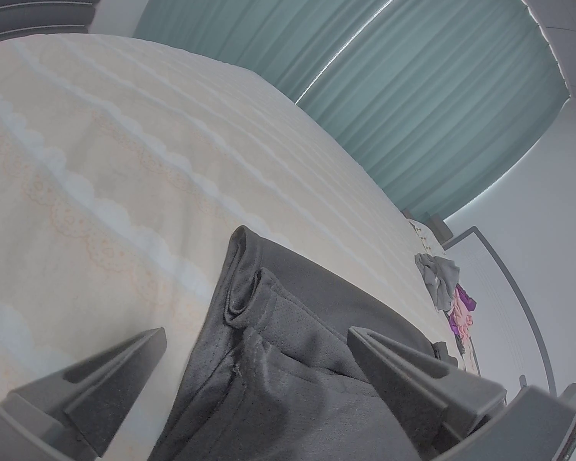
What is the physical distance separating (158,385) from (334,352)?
0.108 m

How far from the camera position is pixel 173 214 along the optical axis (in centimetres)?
11.8

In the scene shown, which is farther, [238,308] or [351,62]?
[351,62]

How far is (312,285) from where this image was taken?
161 mm

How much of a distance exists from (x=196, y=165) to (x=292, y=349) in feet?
0.538

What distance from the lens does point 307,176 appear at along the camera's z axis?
340mm

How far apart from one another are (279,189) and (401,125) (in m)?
1.592

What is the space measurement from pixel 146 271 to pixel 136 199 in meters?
0.050

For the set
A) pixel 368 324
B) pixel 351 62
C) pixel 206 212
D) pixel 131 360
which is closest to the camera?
pixel 131 360

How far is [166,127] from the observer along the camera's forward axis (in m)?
0.160

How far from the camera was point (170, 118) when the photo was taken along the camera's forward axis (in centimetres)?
17.3

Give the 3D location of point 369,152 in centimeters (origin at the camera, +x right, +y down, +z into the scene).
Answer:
(65.5, -61.0, 149.0)

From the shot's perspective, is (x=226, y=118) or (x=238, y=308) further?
(x=226, y=118)

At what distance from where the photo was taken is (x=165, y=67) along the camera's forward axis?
9.87 inches

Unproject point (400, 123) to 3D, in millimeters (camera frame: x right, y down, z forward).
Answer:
(868, -799, 1325)

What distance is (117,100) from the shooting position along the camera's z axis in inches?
5.18

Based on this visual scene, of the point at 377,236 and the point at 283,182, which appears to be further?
the point at 377,236

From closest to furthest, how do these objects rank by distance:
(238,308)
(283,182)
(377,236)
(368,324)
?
(238,308)
(368,324)
(283,182)
(377,236)

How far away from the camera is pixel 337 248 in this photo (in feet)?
0.847

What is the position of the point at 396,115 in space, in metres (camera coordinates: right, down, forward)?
(0.825, -0.841, 1.297)

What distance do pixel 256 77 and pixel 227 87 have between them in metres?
0.632

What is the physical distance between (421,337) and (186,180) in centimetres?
40.2

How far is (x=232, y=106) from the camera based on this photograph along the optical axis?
316 millimetres
